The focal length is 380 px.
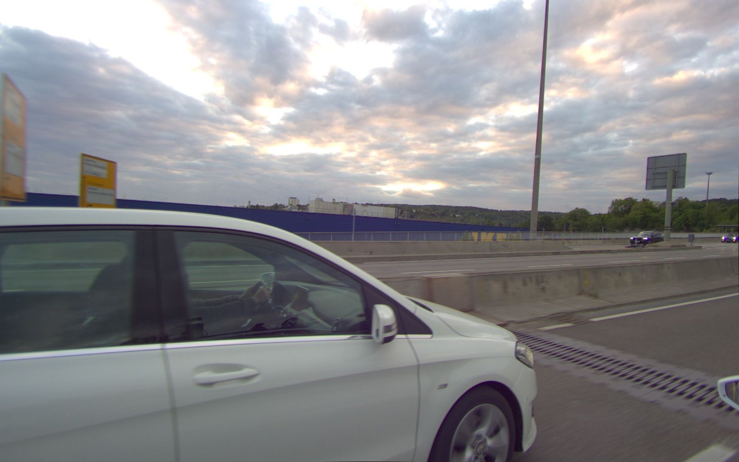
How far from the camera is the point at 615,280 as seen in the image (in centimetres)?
971

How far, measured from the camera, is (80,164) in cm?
2179

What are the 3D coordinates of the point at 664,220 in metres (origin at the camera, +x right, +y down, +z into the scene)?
(26.51, -1.18, 34.32)

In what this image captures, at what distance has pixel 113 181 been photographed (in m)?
24.4

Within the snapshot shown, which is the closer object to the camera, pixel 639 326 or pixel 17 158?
pixel 639 326

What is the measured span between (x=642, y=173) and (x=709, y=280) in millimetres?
28891

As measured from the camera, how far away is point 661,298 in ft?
30.3

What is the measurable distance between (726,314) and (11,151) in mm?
19206

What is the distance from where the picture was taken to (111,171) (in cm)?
2416

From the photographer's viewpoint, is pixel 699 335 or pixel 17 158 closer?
pixel 699 335

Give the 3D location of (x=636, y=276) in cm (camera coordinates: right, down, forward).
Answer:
(718, 112, 1029)

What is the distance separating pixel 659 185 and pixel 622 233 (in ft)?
74.3

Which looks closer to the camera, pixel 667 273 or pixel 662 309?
pixel 662 309

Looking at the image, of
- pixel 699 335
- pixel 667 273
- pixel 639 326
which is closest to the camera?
pixel 699 335

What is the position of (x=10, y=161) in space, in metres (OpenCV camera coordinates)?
(-11.20, -2.16, 11.72)

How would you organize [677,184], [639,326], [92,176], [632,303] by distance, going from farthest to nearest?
[677,184]
[92,176]
[632,303]
[639,326]

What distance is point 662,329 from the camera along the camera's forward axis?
6233 millimetres

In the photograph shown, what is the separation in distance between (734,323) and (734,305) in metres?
2.41

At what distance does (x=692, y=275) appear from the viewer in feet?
39.8

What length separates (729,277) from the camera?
13113mm

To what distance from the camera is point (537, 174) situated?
46.6m

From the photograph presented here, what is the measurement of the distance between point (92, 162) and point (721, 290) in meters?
29.7

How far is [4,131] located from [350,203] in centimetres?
6736
